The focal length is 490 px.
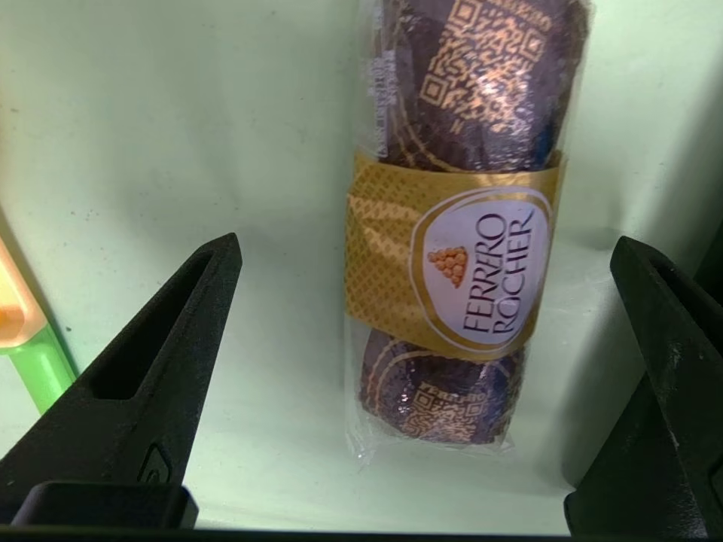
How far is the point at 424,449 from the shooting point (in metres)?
0.16

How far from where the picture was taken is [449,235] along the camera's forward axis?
0.316ft

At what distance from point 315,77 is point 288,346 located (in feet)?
0.25

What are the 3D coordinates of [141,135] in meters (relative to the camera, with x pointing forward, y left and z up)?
(0.124, 0.055, 0.034)

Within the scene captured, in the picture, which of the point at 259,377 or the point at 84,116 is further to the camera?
the point at 259,377

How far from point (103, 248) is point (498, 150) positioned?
0.11m

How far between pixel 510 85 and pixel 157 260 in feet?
0.34

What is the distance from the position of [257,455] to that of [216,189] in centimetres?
9.3

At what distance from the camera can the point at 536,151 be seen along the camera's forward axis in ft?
0.29

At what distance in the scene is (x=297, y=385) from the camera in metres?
0.15

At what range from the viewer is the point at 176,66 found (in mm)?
117

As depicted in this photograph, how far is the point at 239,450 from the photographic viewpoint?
16.8 cm

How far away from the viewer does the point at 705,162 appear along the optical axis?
4.53 inches

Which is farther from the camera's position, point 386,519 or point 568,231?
point 386,519

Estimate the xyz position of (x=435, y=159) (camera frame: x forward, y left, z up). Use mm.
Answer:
(90, -14, 21)

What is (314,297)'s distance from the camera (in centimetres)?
14.0

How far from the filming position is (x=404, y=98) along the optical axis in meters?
0.09

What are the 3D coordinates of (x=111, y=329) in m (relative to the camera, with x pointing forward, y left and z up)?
(0.150, 0.076, -0.018)

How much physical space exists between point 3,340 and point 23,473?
96 millimetres

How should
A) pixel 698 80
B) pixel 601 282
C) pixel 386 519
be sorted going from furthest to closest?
pixel 386 519 > pixel 601 282 > pixel 698 80

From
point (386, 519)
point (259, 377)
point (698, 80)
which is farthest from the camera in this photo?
point (386, 519)

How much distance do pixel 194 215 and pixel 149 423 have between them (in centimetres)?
7.2

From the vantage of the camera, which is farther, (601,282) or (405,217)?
(601,282)
